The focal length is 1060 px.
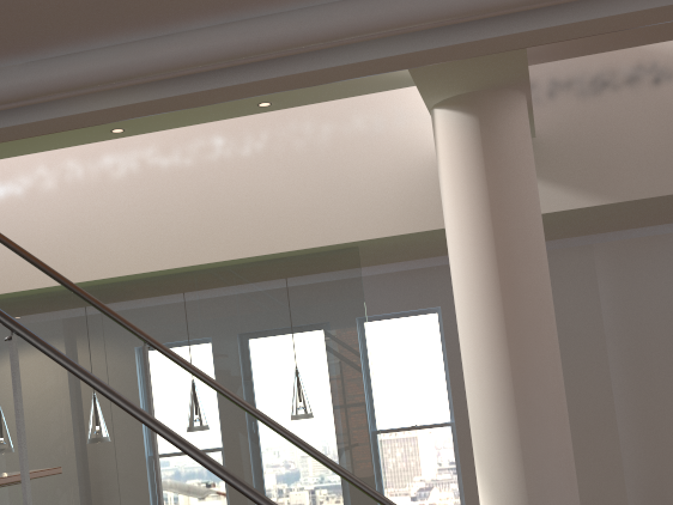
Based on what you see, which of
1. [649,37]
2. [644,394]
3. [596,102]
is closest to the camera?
[649,37]

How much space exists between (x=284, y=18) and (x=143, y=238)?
8.99 feet

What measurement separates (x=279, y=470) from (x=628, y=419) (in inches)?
193

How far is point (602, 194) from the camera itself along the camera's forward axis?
4.22 metres

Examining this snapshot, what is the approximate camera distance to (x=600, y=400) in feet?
28.1

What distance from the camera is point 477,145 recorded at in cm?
351

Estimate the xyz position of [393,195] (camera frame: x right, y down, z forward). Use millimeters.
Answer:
(234, -232, 4394)

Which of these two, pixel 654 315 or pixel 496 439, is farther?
pixel 654 315

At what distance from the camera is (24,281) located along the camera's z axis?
469cm

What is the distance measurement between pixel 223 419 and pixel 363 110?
57.2 inches

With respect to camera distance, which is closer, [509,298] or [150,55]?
[150,55]

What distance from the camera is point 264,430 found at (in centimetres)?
454

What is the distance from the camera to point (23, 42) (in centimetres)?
201

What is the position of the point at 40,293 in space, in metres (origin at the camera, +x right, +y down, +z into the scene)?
(-1.35, 0.19, 4.83)

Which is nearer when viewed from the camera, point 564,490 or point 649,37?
point 564,490

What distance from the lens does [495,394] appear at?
3.42 metres

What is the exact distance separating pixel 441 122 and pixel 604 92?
0.99 metres

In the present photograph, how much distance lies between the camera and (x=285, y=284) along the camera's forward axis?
4.60 metres

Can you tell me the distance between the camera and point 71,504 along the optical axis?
4686 millimetres

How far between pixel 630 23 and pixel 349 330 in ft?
8.54

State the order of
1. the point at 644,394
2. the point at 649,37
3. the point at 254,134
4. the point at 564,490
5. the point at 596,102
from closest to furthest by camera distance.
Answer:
the point at 564,490 < the point at 649,37 < the point at 596,102 < the point at 254,134 < the point at 644,394

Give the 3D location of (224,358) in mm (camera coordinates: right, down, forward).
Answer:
(-490, 464, 4619)

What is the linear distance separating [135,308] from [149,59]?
281 cm
